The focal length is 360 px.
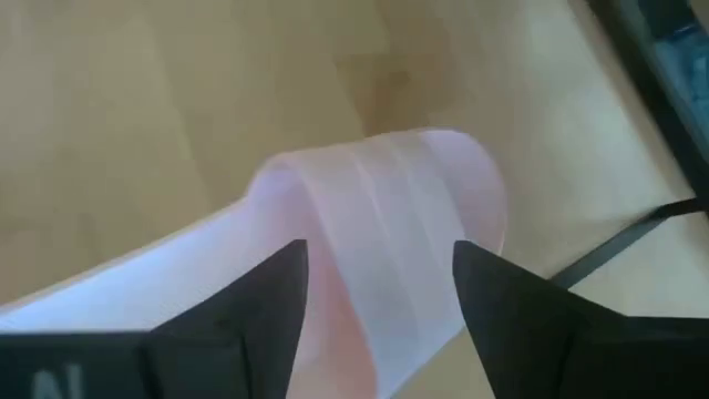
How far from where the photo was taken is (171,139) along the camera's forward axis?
175 mm

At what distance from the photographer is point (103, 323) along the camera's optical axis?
0.456 ft

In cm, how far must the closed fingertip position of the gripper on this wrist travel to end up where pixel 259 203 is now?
8.4

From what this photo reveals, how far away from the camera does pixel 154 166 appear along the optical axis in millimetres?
169

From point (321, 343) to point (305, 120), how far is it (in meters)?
0.117

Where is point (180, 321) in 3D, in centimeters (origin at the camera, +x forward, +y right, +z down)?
(6.0, -2.9, 2.1)

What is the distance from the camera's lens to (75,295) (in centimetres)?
14.0

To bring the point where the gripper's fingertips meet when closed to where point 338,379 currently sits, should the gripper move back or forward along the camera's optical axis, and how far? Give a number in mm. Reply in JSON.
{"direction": "forward", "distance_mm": 51}

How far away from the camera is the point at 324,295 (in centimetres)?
16.4

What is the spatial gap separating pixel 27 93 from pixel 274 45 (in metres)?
0.120

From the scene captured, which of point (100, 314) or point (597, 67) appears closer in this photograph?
point (100, 314)

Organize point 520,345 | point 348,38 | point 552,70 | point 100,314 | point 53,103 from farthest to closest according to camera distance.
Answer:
point 552,70 > point 348,38 > point 53,103 > point 100,314 > point 520,345

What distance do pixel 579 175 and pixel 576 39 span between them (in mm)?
135

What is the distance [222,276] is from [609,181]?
28.8 centimetres

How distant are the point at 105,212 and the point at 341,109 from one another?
13.1 centimetres

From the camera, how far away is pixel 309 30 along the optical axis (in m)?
0.223

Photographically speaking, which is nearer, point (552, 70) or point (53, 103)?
point (53, 103)

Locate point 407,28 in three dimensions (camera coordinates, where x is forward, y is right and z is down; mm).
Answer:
(251, 38, -120)

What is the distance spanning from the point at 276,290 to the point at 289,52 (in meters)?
0.175

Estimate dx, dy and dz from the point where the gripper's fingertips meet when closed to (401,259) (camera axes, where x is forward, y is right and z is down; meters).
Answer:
(0.064, 0.013, 0.010)

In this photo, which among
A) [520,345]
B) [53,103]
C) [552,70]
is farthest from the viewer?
[552,70]

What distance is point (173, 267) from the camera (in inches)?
6.07

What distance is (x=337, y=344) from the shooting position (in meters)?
0.162

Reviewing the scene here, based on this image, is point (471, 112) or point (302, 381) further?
point (471, 112)

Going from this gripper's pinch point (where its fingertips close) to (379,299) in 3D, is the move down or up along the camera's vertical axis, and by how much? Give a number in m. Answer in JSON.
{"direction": "down", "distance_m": 0.028}

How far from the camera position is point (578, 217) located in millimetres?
255

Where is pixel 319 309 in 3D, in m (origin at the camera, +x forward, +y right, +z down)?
(0.163, -0.015, 0.050)
